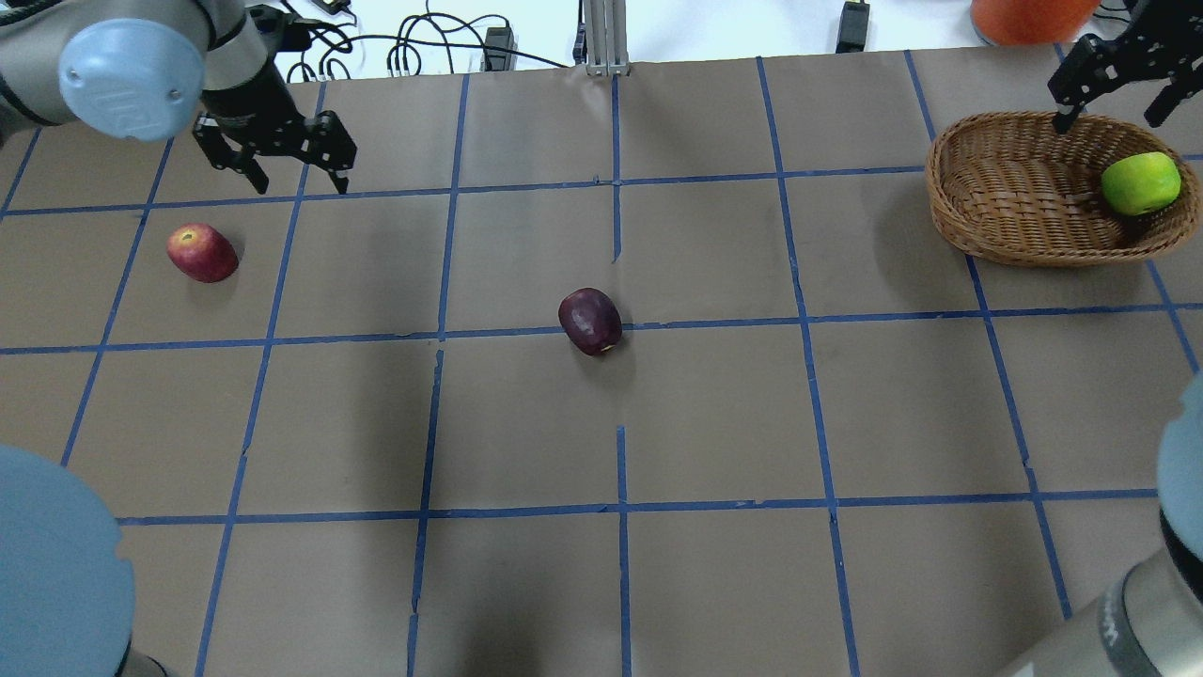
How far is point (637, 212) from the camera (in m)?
0.956
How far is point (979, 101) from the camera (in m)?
1.002
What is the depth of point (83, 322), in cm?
94.3
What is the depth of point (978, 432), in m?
0.802
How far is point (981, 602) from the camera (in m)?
0.724
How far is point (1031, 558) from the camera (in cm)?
73.9
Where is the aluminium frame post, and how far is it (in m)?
(604, 21), 0.973 m
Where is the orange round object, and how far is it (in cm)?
(1007, 23), 110.2 cm
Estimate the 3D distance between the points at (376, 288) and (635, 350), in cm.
38.3
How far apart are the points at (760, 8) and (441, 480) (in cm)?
101.7
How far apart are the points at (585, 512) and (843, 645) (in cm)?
31.7
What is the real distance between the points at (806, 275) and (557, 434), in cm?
40.3
